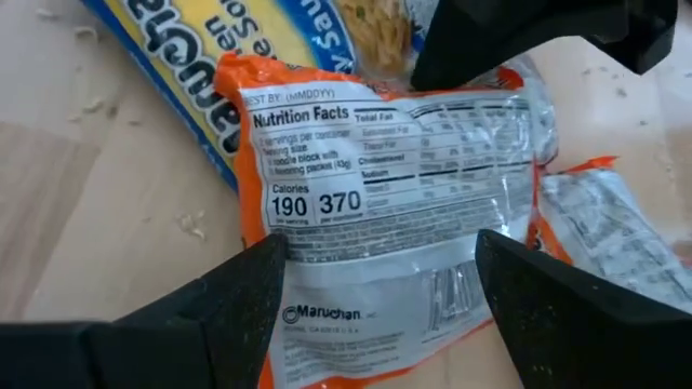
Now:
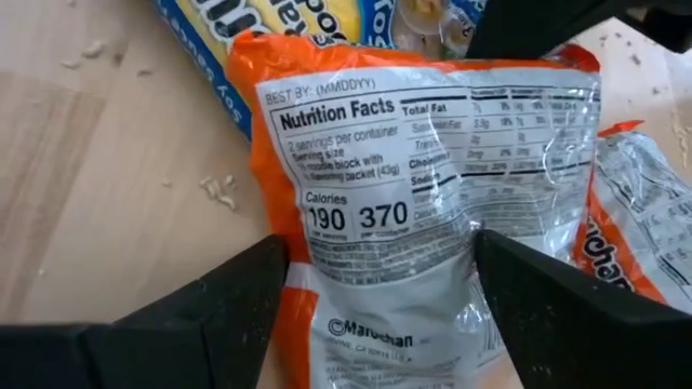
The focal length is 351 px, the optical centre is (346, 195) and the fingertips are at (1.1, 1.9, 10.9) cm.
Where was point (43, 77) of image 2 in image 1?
[50, 130]
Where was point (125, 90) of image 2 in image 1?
[118, 137]
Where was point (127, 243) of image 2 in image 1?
[109, 268]
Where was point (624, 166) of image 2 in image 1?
[583, 203]
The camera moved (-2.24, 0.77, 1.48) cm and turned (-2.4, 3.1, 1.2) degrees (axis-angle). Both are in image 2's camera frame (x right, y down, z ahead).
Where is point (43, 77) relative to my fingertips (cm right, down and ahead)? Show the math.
Match in image 1: (50, 130)
Lens distortion: small
Corrected for the turn = (50, 130) rotated by (2.4, -3.1, -1.2) degrees = (12, 118)
Shift in y = 118 - 77 = 41 px
Pixels from centre = 118 - 195 = -77 px
Depth = (focal length * move down - pixels from centre * move ahead) / shift = (351 * 0.77 - (-77) * 1.48) / 41 = (270.27 - (-113.96)) / 41 = 384.23 / 41 = 9.4 cm
Right of the camera = (x - centre x) * depth / focal length = (43 - 346) * 9.4 / 351 = -8.1 cm
Down from the camera = (y - centre y) * depth / focal length = (77 - 195) * 9.4 / 351 = -3.2 cm
Offset = (right, down, depth) - fingertips = (-8.1, -3.2, 9.4) - (1.1, 1.9, 10.9) = (-9.2, -5.1, -1.5) cm
Between the fingers? no
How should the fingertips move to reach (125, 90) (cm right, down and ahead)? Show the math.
Match in image 1: (118, 137)
Lens distortion: small
Corrected for the turn = (118, 137) rotated by (2.4, -3.1, -1.2) degrees = (87, 124)
Shift in x = 87 - 125 = -38 px
Pixels from centre = 87 - 346 = -259 px
Depth = (focal length * move right - pixels from centre * move ahead) / shift = (351 * (-2.24) - (-259) * 1.48) / (-38) = (-786.24 - (-383.32)) / (-38) = -402.92 / (-38) = 10.6 cm
Right of the camera = (x - centre x) * depth / focal length = (125 - 346) * 10.6 / 351 = -6.7 cm
Down from the camera = (y - centre y) * depth / focal length = (90 - 195) * 10.6 / 351 = -3.2 cm
Offset = (right, down, depth) - fingertips = (-6.7, -3.2, 10.6) - (1.1, 1.9, 10.9) = (-7.8, -5.1, -0.3) cm
Between the fingers? no
